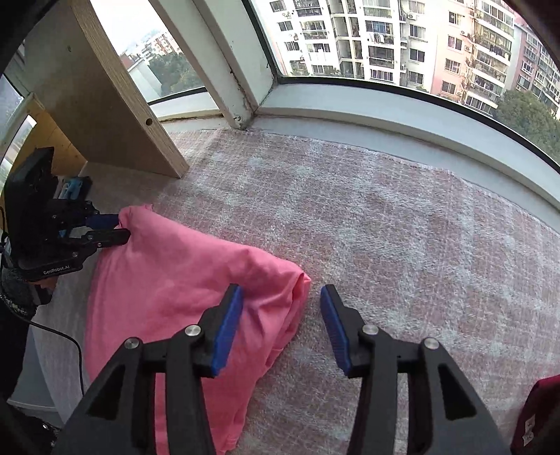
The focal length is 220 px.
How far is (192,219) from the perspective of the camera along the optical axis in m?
0.206

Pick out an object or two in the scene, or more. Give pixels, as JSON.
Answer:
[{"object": "dark red cloth", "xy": [539, 413]}, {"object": "cable", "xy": [79, 357]}, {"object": "curved window sill", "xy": [403, 123]}]

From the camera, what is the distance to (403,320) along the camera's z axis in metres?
0.119

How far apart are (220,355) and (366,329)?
59mm

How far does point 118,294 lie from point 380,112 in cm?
32.0

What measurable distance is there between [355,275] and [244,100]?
0.695ft

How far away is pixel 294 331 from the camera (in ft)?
0.437

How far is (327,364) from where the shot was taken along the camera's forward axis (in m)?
0.123

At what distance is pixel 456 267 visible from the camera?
4.62 inches

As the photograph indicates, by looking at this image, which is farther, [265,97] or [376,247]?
[265,97]

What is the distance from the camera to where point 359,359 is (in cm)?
6.5

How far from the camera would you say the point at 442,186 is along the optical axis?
14.2 centimetres

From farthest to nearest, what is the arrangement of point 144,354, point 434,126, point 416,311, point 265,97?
1. point 265,97
2. point 434,126
3. point 416,311
4. point 144,354

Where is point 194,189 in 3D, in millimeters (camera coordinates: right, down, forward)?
(-94, -49, 222)

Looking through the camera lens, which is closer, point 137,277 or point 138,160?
point 137,277

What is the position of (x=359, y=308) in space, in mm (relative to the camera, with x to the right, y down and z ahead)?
(54, 51, 132)

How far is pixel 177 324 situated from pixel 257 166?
6.30 inches

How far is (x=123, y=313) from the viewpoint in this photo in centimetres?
15.6
